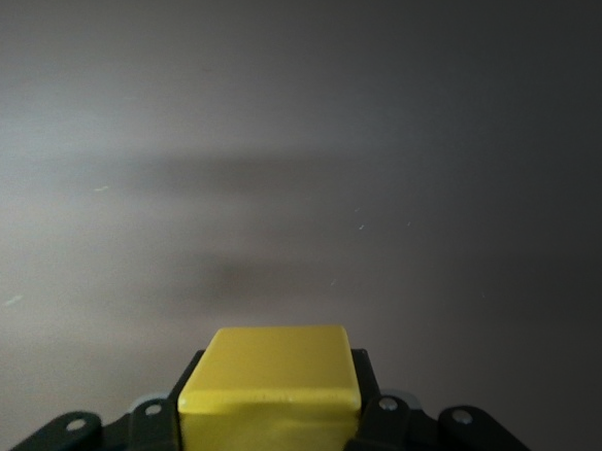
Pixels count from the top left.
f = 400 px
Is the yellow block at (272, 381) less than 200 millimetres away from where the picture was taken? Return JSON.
{"estimate": true}

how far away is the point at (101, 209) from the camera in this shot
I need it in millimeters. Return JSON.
{"estimate_mm": 320}

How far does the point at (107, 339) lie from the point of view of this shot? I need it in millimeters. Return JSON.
{"estimate_mm": 342}

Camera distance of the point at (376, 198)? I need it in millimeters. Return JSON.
{"estimate_mm": 303}

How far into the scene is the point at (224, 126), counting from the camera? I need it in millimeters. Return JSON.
{"estimate_mm": 301}

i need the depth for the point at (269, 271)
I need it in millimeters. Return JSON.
{"estimate_mm": 320}

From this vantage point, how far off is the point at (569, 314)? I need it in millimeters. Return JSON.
{"estimate_mm": 310}

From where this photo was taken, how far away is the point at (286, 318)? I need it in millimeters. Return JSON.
{"estimate_mm": 327}

